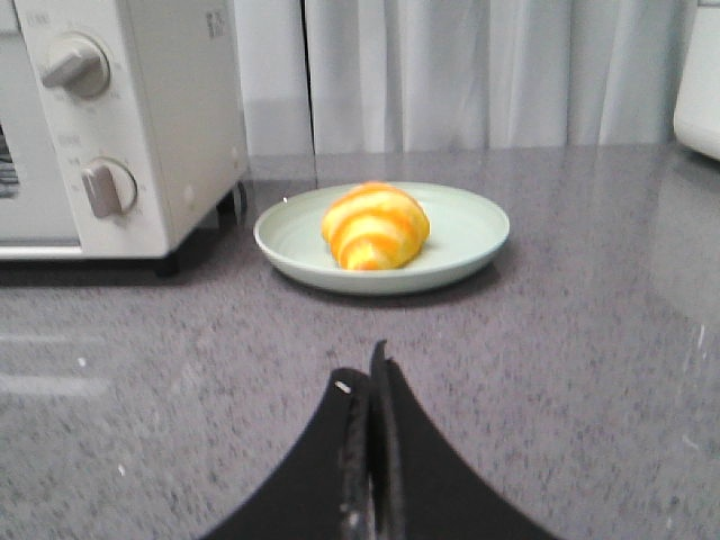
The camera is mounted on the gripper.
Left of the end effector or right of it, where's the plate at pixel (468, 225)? Right, I think.
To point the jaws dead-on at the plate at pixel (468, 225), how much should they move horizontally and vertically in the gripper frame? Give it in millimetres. Move 89 mm right and 68 mm down.
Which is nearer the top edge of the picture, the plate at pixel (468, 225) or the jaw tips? The plate at pixel (468, 225) is nearer the top of the picture than the jaw tips.
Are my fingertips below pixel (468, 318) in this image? Yes.
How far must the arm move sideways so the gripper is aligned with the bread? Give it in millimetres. Looks like 9 mm right.
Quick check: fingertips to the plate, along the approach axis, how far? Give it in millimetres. Something like 350 mm.
